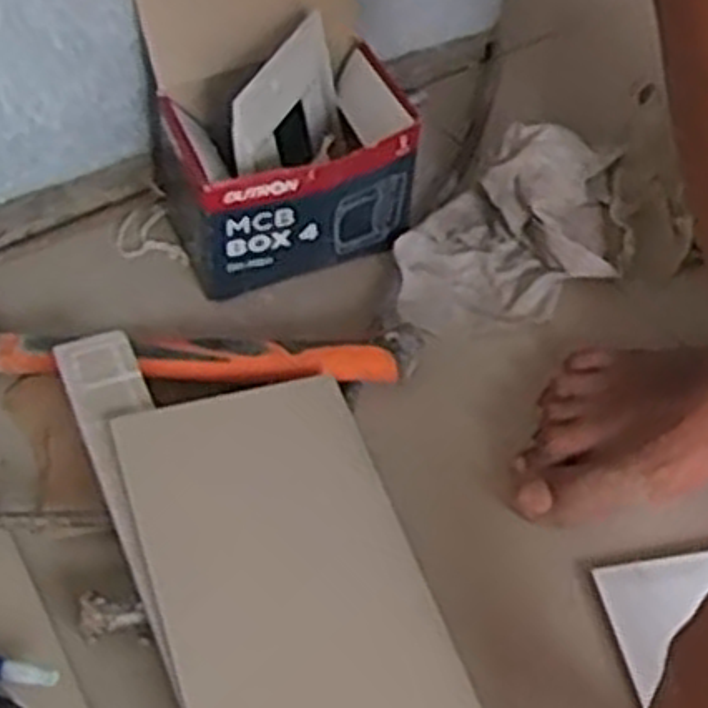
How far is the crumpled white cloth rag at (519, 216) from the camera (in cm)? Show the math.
Opposite edges: (392, 248), (609, 248)
Actual size ~ 13.0 cm
Size in the image = 609 - 392 = 217 px
Focal length ~ 1090 px
Distance from the camera = focal length * actual size / size in the image = 1090 * 13.0 / 217 = 65.3 cm
